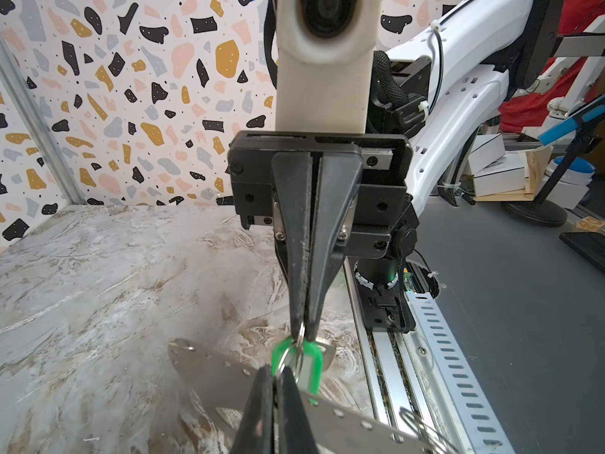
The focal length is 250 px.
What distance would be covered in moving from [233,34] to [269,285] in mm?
489

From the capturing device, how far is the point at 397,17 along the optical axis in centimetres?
53.6

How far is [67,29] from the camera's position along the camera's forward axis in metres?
0.502

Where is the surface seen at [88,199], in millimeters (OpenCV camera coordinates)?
(-635, -76, 698)

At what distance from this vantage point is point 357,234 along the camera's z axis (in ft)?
0.541

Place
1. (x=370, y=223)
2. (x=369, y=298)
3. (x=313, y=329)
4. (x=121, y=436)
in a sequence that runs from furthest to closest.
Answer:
(x=369, y=298) → (x=121, y=436) → (x=370, y=223) → (x=313, y=329)

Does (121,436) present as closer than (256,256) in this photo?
Yes

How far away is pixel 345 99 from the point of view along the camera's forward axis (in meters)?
0.133

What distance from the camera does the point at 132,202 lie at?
0.713m

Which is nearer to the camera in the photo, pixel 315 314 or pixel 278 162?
pixel 315 314

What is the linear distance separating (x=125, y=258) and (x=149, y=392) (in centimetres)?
28.0

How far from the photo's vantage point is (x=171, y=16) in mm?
509

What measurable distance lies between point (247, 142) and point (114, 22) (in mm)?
620

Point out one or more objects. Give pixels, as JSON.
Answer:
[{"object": "flat grey key ring", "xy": [218, 373]}, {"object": "tiny green key", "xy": [307, 364]}]

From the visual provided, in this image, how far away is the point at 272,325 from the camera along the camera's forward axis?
372mm

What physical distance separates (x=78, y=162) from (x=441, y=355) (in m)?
0.905

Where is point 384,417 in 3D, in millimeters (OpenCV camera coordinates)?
(90, 200, 288)

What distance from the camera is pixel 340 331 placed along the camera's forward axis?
0.372m
